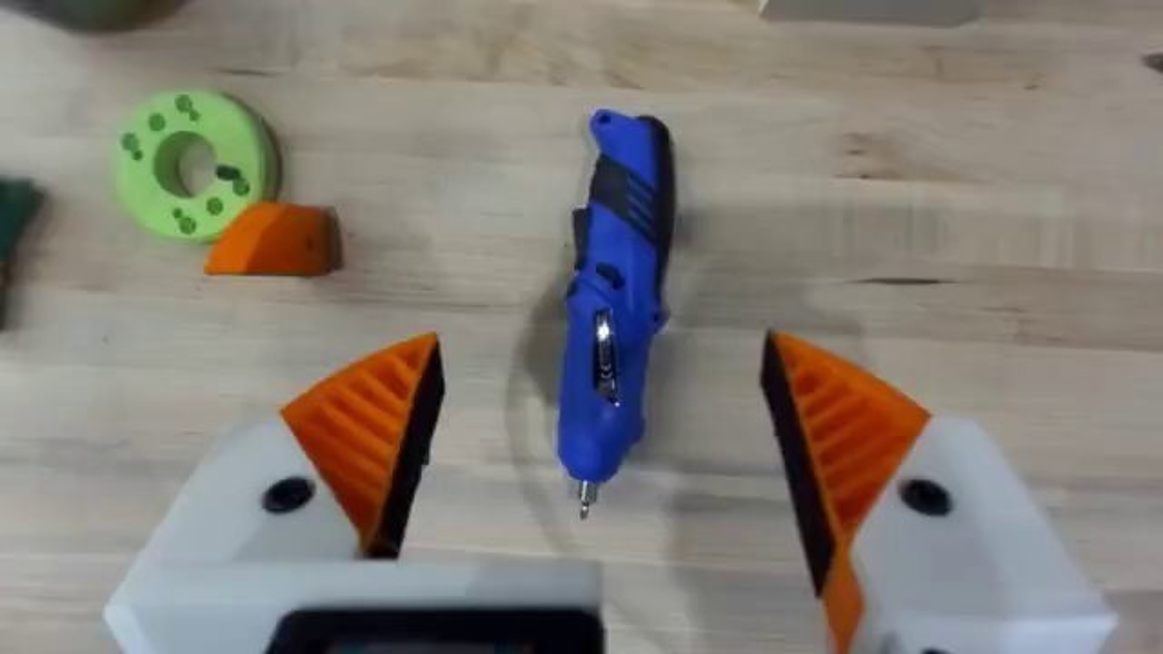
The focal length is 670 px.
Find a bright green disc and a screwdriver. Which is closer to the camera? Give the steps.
Bright green disc: pixel (191, 164), depth ~ 39.6 cm
Screwdriver: pixel (609, 309), depth ~ 35.3 cm
Depths: 35.3 < 39.6
Answer: screwdriver
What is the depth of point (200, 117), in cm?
37.7
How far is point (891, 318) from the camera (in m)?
0.389
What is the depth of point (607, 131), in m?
0.356
